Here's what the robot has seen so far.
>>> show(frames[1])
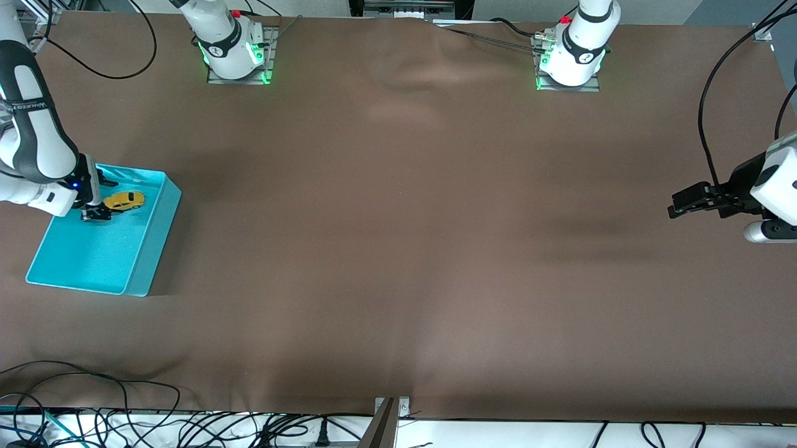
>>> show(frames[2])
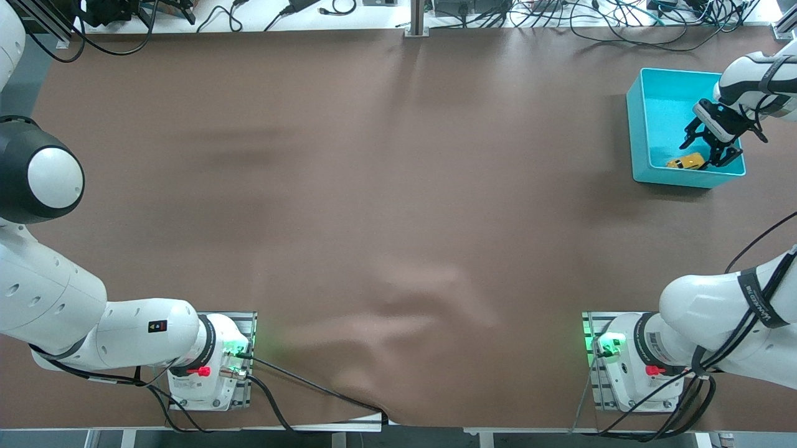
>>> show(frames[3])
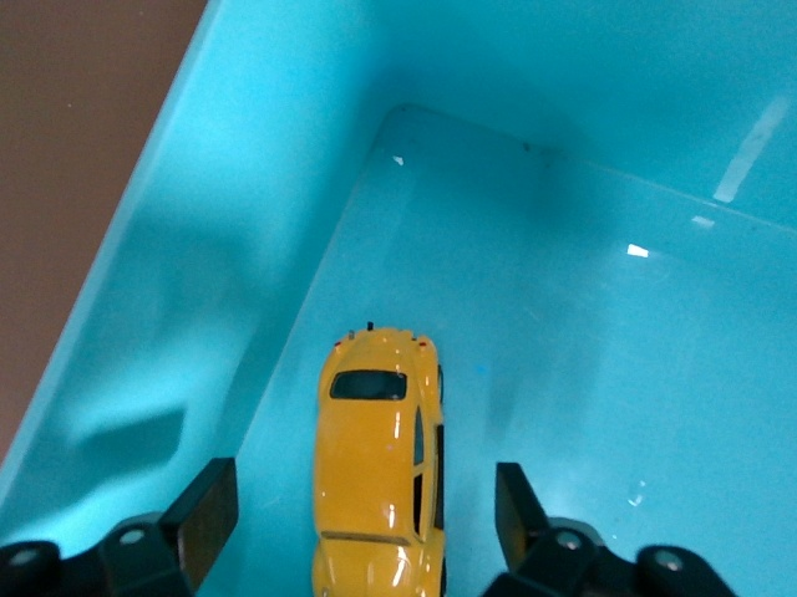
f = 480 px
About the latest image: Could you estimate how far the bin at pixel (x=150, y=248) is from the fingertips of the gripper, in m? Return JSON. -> {"estimate_m": 0.100}
